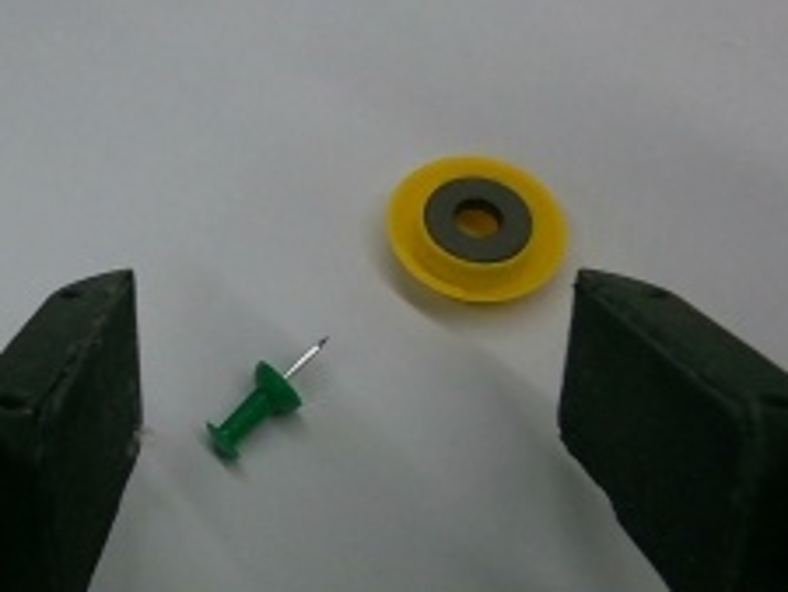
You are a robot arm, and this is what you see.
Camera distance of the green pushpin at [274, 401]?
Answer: The depth is 0.112 m.
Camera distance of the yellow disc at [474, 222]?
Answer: The depth is 0.127 m.
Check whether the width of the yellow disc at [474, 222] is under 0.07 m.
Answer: Yep.
